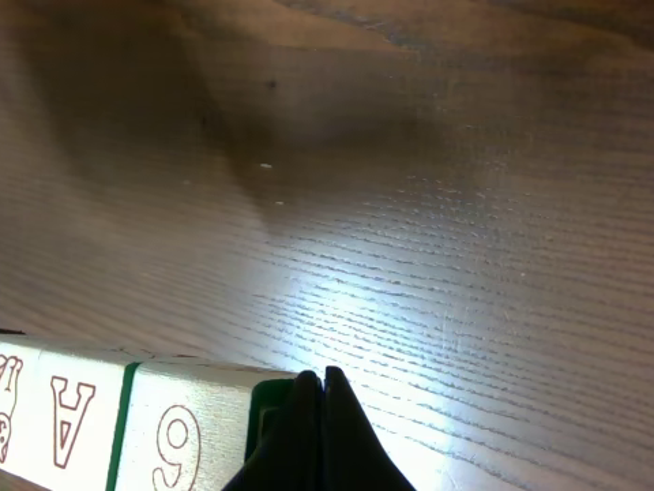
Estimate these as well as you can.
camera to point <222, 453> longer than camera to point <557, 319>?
nope

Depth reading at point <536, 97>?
16.1 centimeters

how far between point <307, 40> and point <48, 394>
15.4 centimeters

